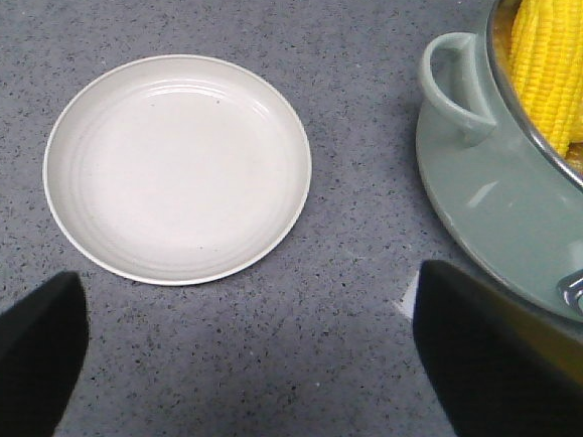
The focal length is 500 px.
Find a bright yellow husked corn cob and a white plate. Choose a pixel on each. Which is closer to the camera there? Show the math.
Bright yellow husked corn cob: pixel (546, 51), depth ≈ 30.6 cm
White plate: pixel (178, 165), depth ≈ 39.1 cm
Comparison: 30.6 < 39.1
Closer: bright yellow husked corn cob
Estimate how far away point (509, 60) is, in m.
0.322
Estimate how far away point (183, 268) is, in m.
0.347
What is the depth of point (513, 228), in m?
0.308
